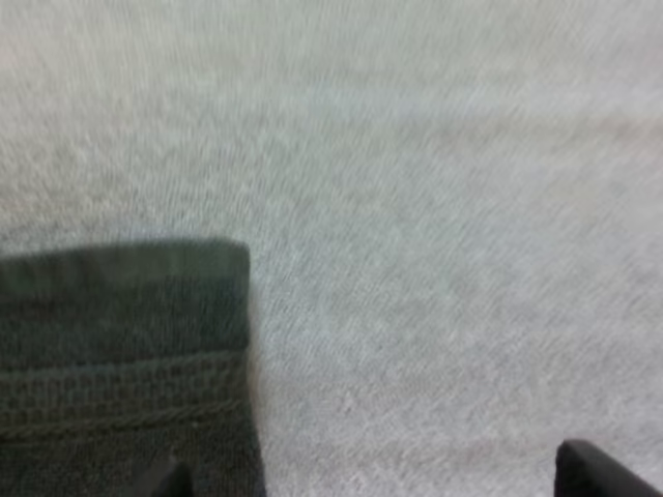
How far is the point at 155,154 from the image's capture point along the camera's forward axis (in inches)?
10.23

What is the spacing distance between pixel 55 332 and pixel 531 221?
0.205 meters

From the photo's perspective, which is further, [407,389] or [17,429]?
[407,389]

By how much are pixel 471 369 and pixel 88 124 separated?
18.9 centimetres

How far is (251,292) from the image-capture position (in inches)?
10.15

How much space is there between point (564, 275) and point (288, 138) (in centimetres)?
13.9

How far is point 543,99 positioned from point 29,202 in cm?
23.1

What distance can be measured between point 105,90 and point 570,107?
0.212 metres

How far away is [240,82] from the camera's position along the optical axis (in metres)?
0.273

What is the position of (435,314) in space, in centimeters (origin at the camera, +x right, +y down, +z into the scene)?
(3.9, 2.4, 27.4)

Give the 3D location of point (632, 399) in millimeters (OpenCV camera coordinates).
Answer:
(129, 63, 286)

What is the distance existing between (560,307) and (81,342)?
20.1 cm

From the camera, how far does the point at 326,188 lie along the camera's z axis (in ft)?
0.897

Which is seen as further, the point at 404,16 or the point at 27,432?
the point at 404,16

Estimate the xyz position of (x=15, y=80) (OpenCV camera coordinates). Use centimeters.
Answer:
(-13.2, -7.2, 25.3)

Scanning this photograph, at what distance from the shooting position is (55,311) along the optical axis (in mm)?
229

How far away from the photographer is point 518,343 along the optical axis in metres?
0.279

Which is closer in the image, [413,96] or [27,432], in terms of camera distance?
[27,432]

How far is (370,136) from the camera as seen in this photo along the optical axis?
282 mm

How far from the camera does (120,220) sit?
252 mm

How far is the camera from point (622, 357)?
289 millimetres
